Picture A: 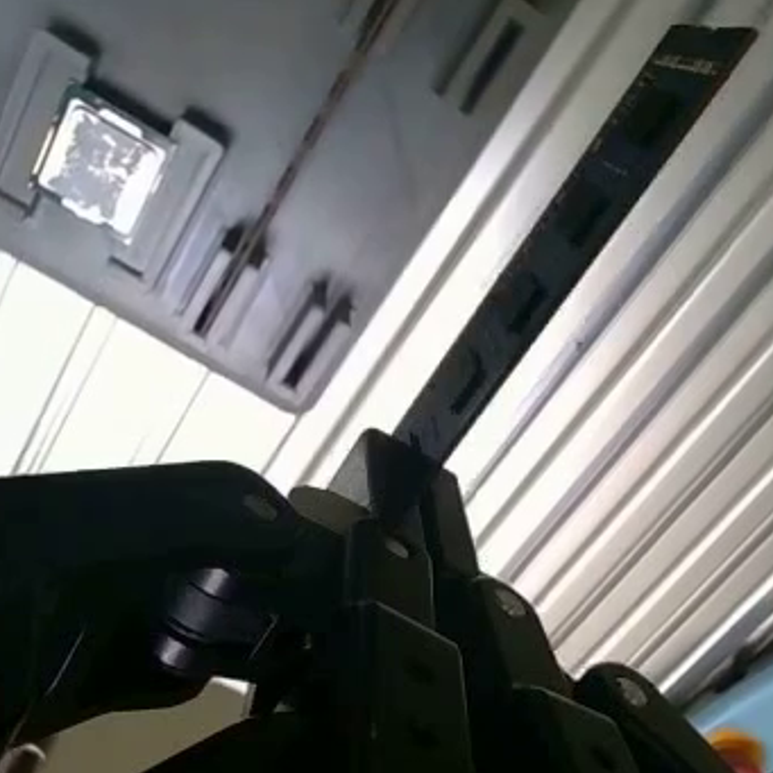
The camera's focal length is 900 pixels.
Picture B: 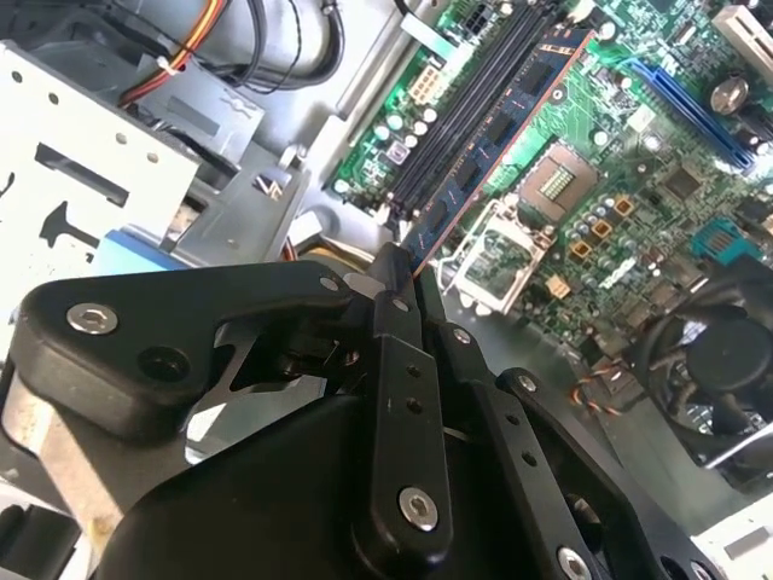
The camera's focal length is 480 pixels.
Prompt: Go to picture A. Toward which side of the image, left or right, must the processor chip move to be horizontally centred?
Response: Right

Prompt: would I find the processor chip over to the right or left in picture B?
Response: Right

